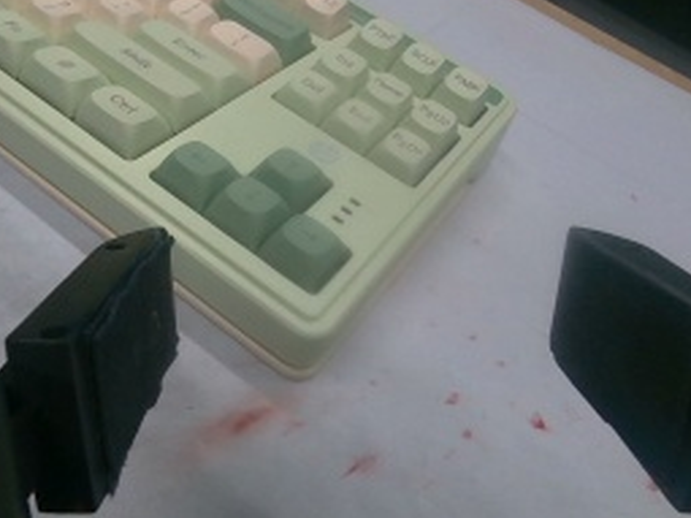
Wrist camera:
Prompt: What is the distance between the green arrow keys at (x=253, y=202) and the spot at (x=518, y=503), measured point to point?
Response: Around 10.6 centimeters, point to point.

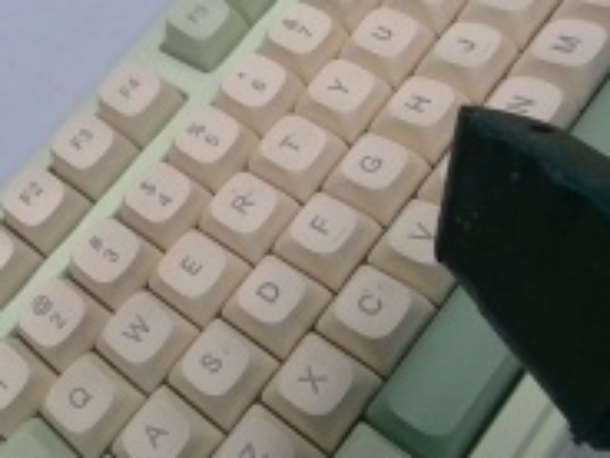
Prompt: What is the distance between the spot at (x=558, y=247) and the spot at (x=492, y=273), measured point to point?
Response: Around 1.5 centimeters, point to point.

